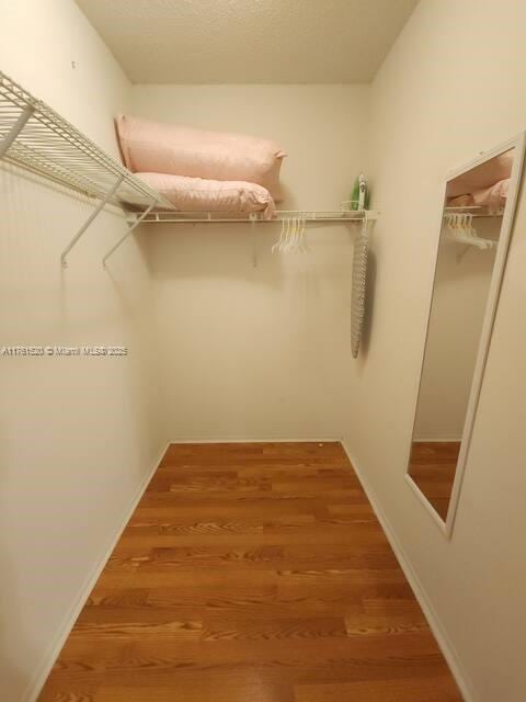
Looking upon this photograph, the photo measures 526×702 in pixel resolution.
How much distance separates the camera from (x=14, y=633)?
36.1 inches

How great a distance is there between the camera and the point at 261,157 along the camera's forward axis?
1.66 metres

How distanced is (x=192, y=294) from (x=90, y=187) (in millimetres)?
960

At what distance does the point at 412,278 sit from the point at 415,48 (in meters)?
1.02

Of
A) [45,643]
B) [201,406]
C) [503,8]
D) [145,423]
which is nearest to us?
[503,8]

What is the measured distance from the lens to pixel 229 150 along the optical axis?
1652 mm

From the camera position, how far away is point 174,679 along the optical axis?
3.37ft

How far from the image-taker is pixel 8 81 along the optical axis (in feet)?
1.93

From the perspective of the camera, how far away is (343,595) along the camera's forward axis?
1287mm

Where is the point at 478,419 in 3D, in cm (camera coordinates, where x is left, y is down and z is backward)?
(-71, 23, -94)

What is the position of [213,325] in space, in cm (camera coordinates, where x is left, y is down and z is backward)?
(38, -20, -220)

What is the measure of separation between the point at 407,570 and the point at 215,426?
1572mm

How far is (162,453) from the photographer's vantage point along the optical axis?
7.60ft

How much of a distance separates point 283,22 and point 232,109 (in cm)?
55

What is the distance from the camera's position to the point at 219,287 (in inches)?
84.0

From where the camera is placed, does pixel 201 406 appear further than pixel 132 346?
Yes

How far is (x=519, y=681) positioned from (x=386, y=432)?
38.0 inches

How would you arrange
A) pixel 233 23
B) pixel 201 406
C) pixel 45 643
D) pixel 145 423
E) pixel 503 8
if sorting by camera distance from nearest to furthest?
pixel 503 8
pixel 45 643
pixel 233 23
pixel 145 423
pixel 201 406

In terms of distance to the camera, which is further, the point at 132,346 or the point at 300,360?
the point at 300,360

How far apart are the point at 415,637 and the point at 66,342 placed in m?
1.82

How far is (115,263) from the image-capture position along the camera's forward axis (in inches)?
62.1

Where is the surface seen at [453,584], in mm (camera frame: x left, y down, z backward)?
(-706, 865, -1066)

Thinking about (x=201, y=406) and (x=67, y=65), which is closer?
(x=67, y=65)
